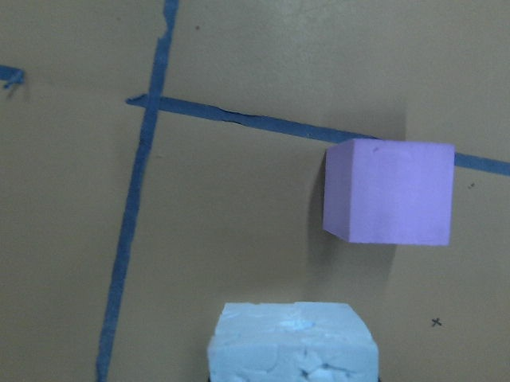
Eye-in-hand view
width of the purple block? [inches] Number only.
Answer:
3.1
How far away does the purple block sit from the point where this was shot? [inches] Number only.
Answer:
8.3
